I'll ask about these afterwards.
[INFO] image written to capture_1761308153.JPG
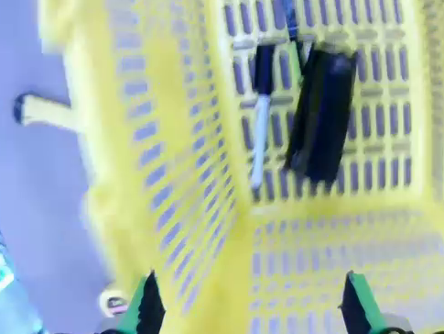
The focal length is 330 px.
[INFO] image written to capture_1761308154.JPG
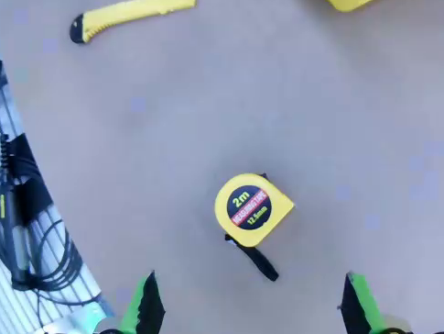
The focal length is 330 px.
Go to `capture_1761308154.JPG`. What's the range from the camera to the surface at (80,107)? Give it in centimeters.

34 centimeters.

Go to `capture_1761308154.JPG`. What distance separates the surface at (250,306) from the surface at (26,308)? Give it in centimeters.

48 centimeters.

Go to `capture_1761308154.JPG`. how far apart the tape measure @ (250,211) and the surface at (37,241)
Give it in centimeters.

42 centimeters.

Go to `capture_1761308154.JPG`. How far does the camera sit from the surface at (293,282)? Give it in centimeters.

30 centimeters.

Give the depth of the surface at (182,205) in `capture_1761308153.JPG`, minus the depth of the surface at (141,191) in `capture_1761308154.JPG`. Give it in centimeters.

-12 centimeters.

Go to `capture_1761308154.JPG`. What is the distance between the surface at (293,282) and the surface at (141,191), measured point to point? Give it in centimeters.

17 centimeters.

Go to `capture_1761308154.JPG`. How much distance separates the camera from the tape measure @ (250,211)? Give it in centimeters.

28 centimeters.

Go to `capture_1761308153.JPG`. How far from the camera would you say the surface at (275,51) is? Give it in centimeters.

28 centimeters.

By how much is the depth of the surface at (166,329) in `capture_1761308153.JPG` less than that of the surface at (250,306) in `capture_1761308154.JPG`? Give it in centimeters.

14 centimeters.

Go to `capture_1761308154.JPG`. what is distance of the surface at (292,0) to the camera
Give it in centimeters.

30 centimeters.

